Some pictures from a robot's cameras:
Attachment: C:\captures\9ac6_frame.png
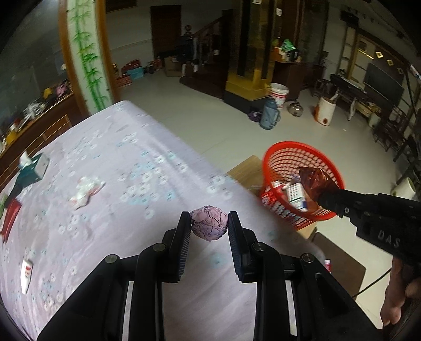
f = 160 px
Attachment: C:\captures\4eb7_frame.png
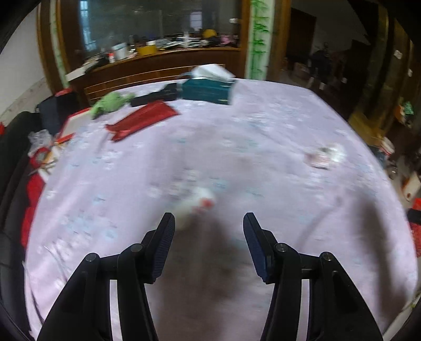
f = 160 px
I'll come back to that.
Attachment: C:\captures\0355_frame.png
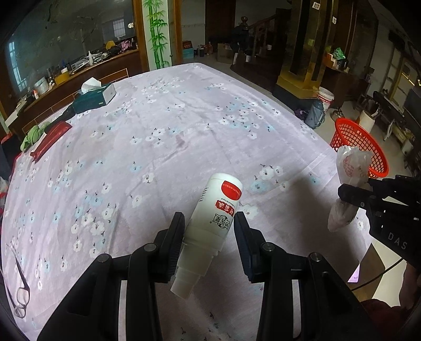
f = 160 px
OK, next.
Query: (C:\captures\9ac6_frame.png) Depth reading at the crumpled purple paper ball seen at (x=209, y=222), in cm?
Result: 10.5 cm
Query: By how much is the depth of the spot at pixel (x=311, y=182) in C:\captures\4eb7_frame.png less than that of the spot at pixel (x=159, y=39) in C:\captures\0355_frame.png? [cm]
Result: 59.3 cm
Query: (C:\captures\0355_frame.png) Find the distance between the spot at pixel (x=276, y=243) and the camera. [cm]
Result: 17.7 cm
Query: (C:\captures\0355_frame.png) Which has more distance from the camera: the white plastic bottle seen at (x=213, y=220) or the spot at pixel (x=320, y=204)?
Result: the spot at pixel (x=320, y=204)
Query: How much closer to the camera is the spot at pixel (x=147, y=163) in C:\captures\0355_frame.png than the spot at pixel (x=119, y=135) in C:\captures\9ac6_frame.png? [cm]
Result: 16.9 cm
